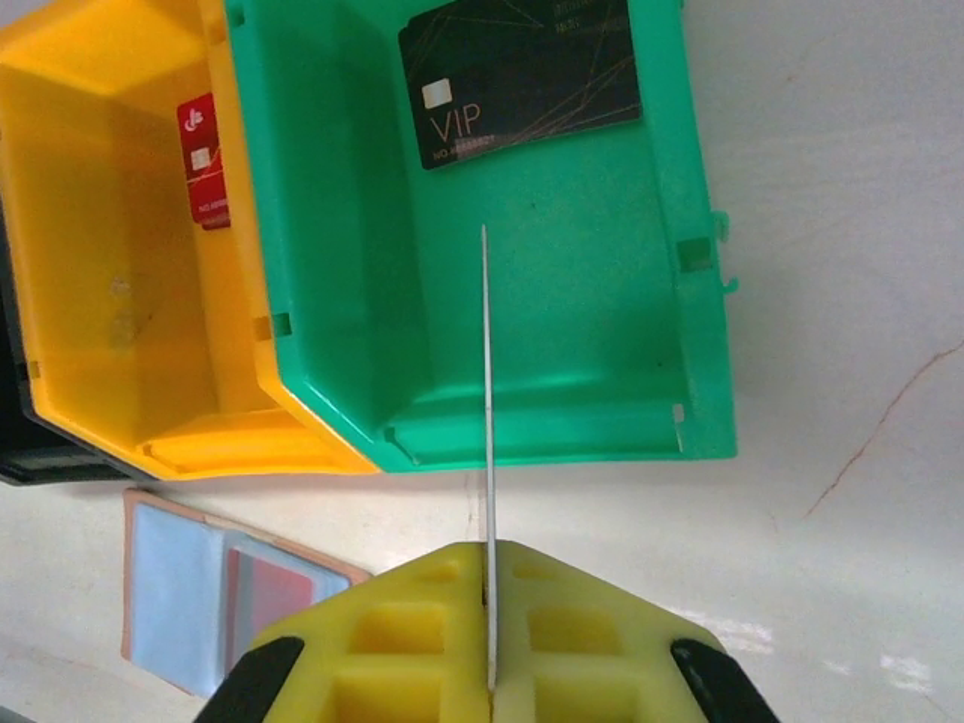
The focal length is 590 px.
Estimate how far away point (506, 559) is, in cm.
8.3
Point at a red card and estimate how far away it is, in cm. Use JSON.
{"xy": [196, 116], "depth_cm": 26.3}
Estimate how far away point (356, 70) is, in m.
0.207
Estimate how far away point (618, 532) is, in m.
0.218
